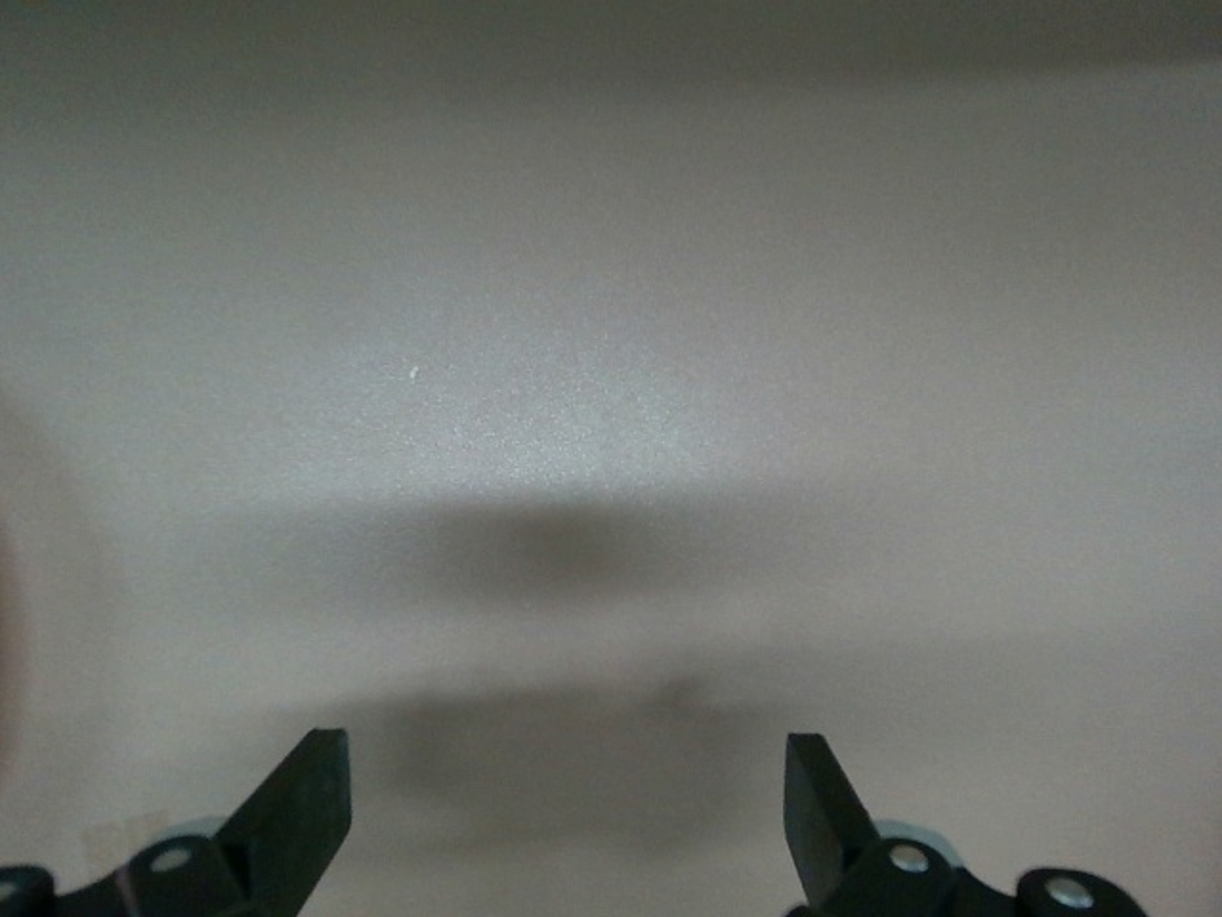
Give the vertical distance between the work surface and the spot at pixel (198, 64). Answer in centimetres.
Its height is 0.0 centimeters.

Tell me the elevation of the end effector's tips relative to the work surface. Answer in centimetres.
The drop is 5.2 centimeters.

